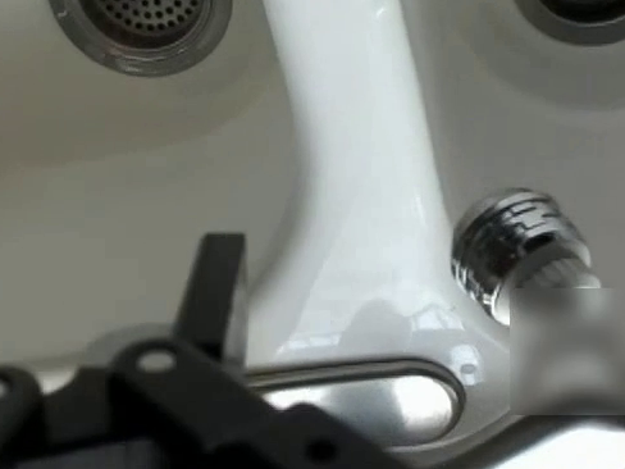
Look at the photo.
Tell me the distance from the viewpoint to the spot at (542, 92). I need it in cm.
65.0 cm from the camera.
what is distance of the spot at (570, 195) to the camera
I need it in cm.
Looks like 60.2 cm.
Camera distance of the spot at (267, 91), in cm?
Approximately 59.9 cm.
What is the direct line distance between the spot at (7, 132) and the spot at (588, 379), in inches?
About 19.4 in.
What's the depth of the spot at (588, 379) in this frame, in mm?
The spot at (588, 379) sits about 222 mm away.
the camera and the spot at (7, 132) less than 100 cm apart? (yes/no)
yes
